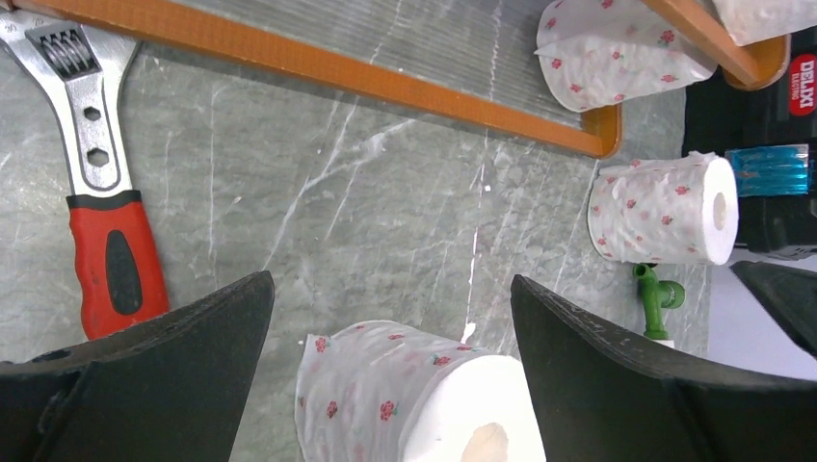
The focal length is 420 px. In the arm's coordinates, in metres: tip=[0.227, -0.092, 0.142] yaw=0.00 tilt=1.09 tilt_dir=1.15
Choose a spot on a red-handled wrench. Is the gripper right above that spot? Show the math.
Red-handled wrench: at (75, 57)
Where the gripper would land: (262, 269)
Error right in the picture ≈ -0.095 m
Error up in the picture ≈ 0.099 m
Picture right, in the arm's axes = (cos(yaw), sin(yaw)) = (cos(0.00), sin(0.00)) = (1.000, 0.000)
Picture up, in the arm's axes = (-sin(yaw), cos(yaw)) = (0.000, 1.000)
Move = error right × picture right + error up × picture up = -0.095 × (1.000, 0.000) + 0.099 × (0.000, 1.000) = (-0.095, 0.099) m
Target = tip + move = (0.227, -0.092) + (-0.095, 0.099) = (0.132, 0.007) m
Distance to move = √((-0.095)² + 0.099²) = 0.137 m
Lined up (within 0.02 m)? 0.137 ≥ 0.02, so no
